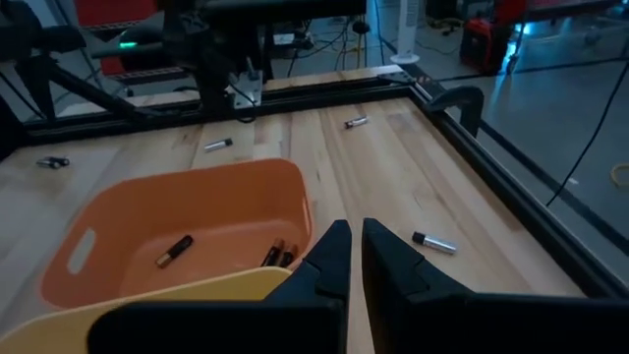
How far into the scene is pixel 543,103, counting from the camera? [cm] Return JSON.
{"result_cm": 230.9}
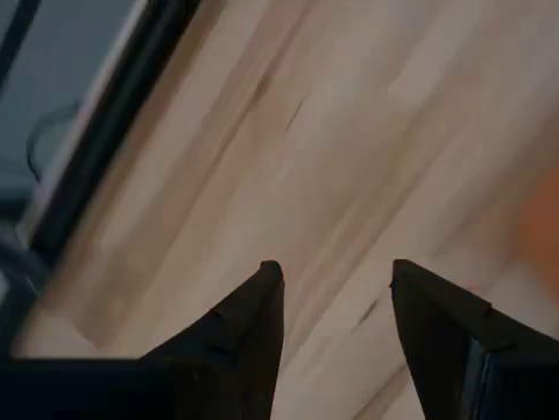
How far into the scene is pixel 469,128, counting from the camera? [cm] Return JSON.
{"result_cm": 21.7}
